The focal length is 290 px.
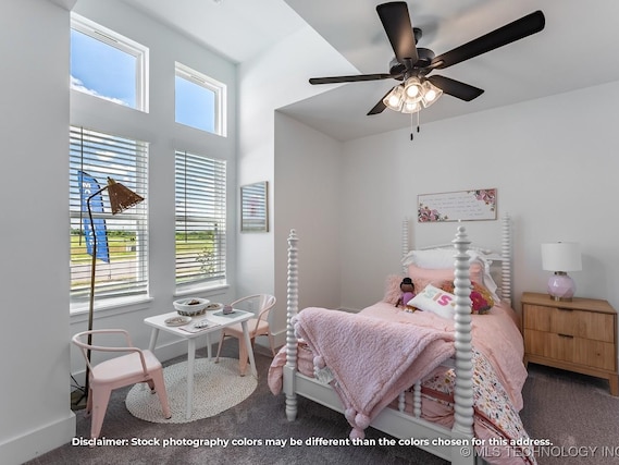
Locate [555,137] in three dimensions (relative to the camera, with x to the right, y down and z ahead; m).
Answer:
(2.45, -0.94, 2.82)

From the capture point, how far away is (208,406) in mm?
2123

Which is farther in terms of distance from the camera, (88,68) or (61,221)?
(88,68)

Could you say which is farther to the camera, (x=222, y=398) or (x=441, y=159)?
(x=441, y=159)

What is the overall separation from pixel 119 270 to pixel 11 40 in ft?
5.95

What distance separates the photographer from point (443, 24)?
6.28 feet

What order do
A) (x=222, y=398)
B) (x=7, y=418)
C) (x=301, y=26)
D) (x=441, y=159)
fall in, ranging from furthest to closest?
(x=441, y=159) > (x=301, y=26) > (x=222, y=398) > (x=7, y=418)

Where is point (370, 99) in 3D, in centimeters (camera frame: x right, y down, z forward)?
(62, -134, 288)

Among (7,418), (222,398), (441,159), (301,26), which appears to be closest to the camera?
(7,418)

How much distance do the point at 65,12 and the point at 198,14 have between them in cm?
131

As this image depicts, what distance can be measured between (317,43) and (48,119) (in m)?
2.26

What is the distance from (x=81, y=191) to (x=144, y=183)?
23.2 inches

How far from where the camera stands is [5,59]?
5.25ft

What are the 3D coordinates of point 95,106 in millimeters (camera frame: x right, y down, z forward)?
(-1845, -1088, 2482)

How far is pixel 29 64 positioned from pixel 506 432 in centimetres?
317

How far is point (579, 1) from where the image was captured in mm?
1666

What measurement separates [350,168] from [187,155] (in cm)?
221

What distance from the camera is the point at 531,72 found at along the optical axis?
2.42m

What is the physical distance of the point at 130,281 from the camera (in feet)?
9.17

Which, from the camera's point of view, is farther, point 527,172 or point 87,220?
point 527,172

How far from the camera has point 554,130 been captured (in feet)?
9.27

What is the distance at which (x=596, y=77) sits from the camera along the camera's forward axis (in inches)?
98.4

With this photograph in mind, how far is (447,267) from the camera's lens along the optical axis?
3.05 metres
